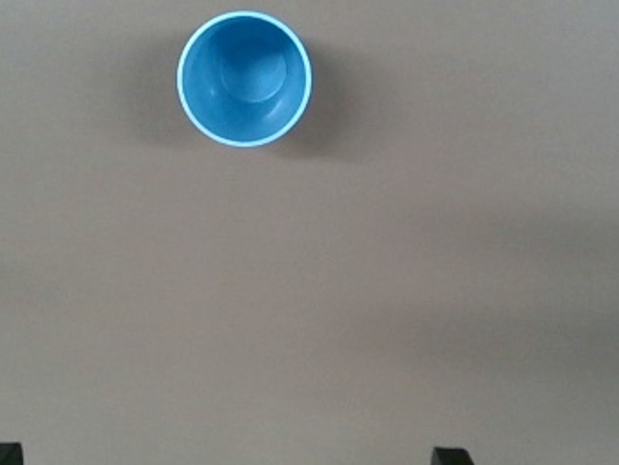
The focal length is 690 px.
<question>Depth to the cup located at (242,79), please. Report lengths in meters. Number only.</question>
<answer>0.493</answer>
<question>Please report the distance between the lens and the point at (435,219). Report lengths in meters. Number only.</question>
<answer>0.527</answer>
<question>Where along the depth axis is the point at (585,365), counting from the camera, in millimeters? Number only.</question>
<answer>560</answer>
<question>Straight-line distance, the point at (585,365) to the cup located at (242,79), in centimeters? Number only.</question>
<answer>34.9</answer>
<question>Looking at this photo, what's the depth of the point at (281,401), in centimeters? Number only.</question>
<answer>56.9</answer>
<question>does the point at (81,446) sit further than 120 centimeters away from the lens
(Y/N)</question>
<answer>N</answer>
